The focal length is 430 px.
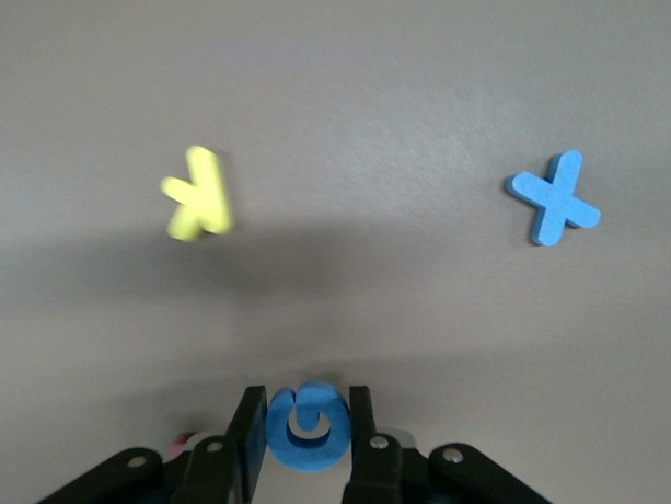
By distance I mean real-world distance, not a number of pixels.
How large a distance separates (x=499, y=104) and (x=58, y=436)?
22.0cm

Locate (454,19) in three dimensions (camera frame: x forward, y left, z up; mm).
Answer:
(157, -44, 87)

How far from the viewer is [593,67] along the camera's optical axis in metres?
0.158

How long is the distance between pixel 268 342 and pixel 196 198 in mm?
62

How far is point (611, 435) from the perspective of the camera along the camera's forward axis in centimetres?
17.2

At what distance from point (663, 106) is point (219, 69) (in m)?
0.169

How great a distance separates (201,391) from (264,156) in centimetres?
9.7

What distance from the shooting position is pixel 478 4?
0.512ft

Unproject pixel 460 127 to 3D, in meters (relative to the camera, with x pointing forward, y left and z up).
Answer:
(0.160, -0.047, 0.047)

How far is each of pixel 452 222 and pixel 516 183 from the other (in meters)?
0.027

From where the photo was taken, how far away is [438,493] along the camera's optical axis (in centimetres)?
10.4

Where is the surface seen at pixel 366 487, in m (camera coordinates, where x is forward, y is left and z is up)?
(0.091, -0.007, -0.051)

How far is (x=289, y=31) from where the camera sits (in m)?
0.157

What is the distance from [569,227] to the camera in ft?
0.538

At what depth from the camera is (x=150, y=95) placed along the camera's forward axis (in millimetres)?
159

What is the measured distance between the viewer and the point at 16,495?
6.85 inches

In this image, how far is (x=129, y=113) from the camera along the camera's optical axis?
0.524 ft

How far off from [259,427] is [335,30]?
145mm
